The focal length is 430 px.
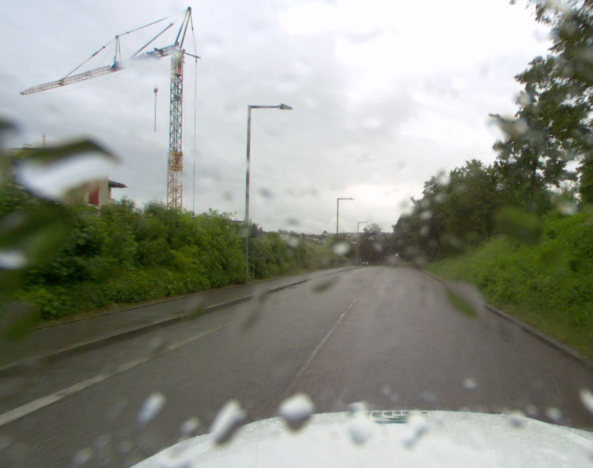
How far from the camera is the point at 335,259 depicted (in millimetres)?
51797

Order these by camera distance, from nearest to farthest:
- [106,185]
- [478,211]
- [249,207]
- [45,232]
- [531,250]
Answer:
[45,232] → [531,250] → [249,207] → [478,211] → [106,185]

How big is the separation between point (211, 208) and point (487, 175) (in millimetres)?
21382

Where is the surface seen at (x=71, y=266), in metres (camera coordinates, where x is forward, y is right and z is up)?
(10.70, -4.76, -0.72)

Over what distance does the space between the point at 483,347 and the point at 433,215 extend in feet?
134

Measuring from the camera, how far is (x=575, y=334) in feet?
19.8

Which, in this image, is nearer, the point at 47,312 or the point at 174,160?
the point at 47,312

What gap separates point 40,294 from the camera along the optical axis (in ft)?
31.5

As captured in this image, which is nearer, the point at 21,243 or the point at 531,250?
the point at 21,243

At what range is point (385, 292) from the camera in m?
16.0

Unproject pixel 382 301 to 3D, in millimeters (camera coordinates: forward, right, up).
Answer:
(13015, 2730, -2074)

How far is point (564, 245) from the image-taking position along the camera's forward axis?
1054 cm

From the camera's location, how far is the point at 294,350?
673 cm

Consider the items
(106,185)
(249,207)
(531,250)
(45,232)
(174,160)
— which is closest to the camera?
(45,232)

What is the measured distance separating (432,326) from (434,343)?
1500 millimetres

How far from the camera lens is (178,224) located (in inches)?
678

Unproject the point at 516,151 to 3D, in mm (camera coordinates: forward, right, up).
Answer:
(19075, 10616, 3970)

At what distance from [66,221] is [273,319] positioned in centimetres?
533

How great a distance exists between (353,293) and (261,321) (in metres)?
7.01

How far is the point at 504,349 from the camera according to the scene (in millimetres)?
5967

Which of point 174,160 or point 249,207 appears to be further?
point 174,160

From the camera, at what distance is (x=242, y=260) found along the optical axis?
19.9 meters

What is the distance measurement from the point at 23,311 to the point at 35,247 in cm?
152
